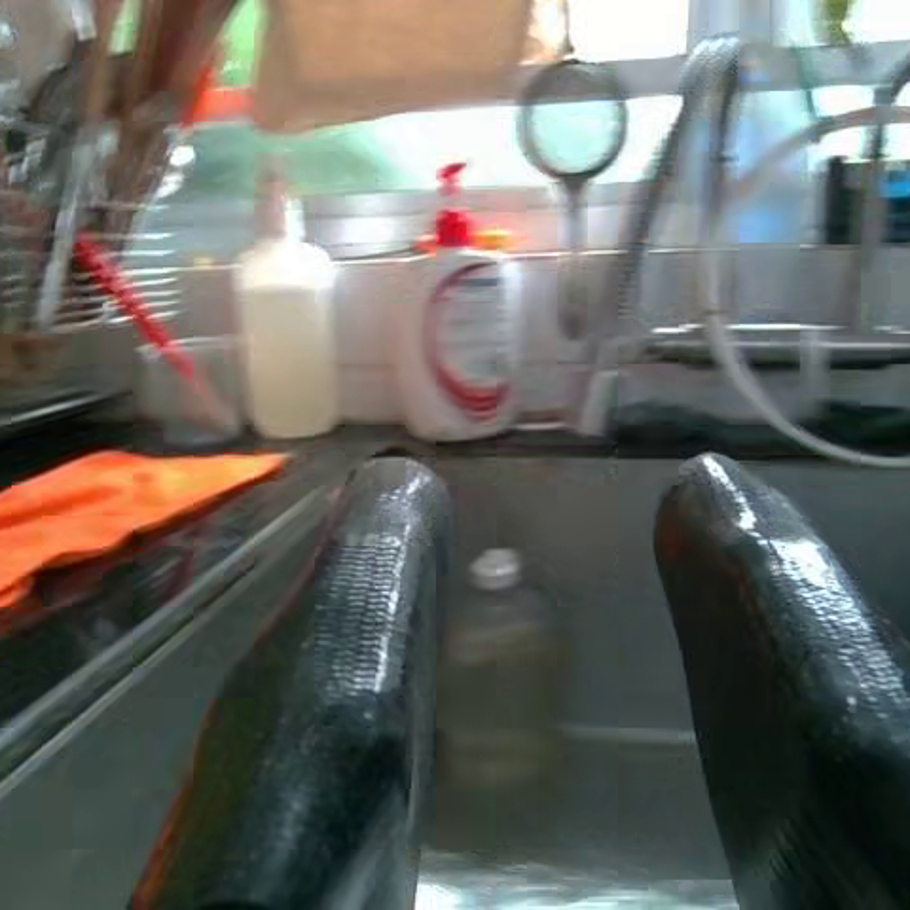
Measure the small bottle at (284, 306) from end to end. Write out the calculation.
True span ≈ 18.8 cm
Opposite edges: (279, 174), (289, 436)
Span in the image = √((289 - 279)² + (436 - 174)²) = 262 px
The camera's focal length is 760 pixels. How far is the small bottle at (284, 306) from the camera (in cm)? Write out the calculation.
Distance = focal length × true span / span in the image = 760 × 18.8 / 262 = 54.5 cm
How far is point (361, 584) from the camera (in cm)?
6.7
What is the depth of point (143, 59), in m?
0.51
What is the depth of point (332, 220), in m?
0.66
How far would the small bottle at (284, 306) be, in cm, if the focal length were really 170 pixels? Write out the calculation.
Distance = focal length × true span / span in the image = 170 × 18.8 / 262 = 12.2 cm
